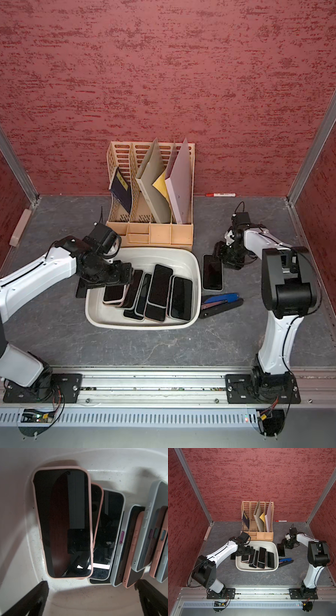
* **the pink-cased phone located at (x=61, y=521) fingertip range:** 84 mm
